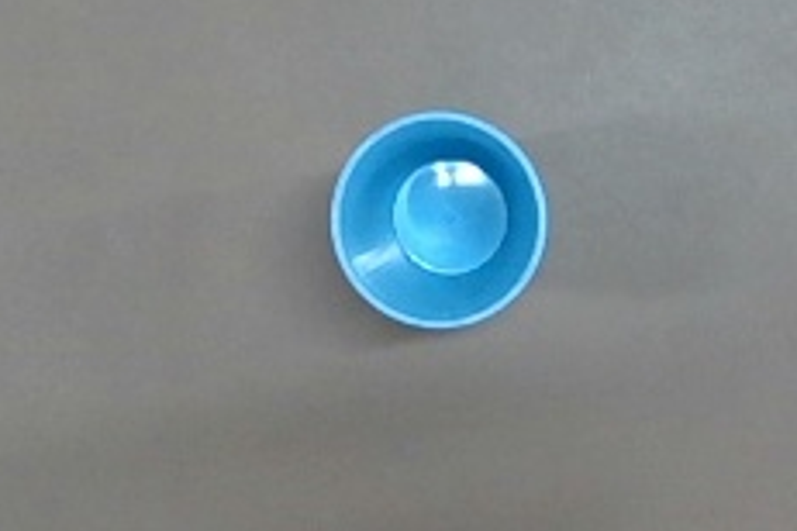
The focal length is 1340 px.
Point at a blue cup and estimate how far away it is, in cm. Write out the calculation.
Position in the image: (436, 201)
Edges: (332, 218), (546, 218)
Size in the image = 546 - 332 = 214 px
Physical size ≈ 8.9 cm
Distance from the camera = focal length · physical size / size in the image = 1340 · 8.9 / 214 = 55.7 cm
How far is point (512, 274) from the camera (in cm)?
57.2
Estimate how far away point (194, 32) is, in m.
0.608
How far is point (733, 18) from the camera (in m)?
0.601
